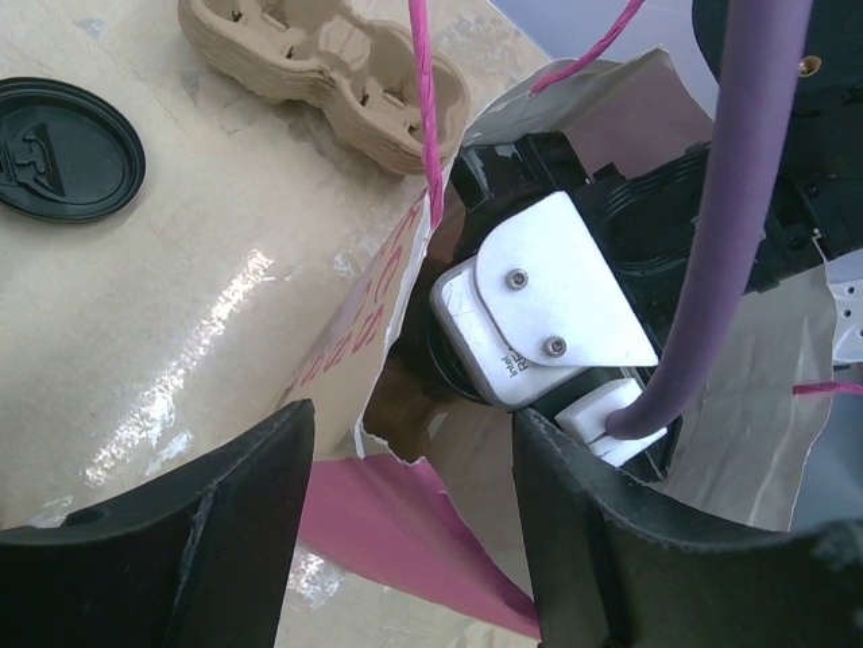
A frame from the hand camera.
Query: Give the along-axis distance from the fingertip plane to the black lid. Measure in inches. Just the number.
Result: 8.6
Query: Which direction and how far sideways to align the fingertips with the black lid? Measure in inches.
Result: left by 8.7
